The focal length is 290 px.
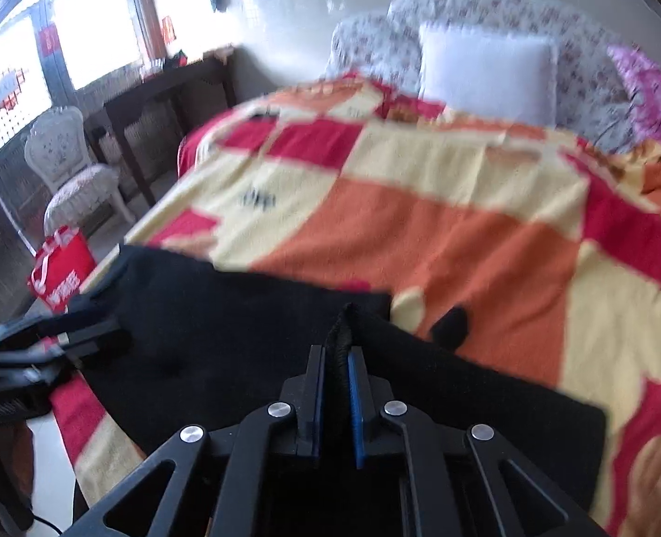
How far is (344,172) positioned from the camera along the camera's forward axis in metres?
0.279

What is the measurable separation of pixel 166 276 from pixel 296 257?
0.110 meters

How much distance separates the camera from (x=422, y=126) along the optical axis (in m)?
0.584

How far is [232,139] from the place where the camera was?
37.5cm

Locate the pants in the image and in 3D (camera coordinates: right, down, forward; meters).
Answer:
(215, 332), at (-0.072, 0.040, 0.167)

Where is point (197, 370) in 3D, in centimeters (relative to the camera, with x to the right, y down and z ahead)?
(-8.1, 6.1, 15.2)

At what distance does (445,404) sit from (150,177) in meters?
2.562

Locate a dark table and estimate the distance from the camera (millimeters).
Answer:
[156,96], 1170 millimeters

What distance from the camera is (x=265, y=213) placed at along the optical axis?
0.928 ft

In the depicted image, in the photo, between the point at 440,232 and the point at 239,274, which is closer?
the point at 239,274

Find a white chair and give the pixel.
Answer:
(72, 161)

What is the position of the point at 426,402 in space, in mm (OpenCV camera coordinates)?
(45, 62, 118)

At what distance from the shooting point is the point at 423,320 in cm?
17.0

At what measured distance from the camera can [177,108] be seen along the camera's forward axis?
192.5 cm

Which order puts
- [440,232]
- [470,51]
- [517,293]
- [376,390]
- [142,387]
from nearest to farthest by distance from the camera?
[376,390] → [142,387] → [517,293] → [440,232] → [470,51]

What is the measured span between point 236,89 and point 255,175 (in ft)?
5.756

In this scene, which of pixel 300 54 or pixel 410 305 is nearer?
pixel 410 305

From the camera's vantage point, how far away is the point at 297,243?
0.239m

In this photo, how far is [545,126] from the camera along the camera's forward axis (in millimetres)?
479

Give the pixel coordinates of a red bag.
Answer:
(60,272)

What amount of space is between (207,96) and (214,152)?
1877 mm
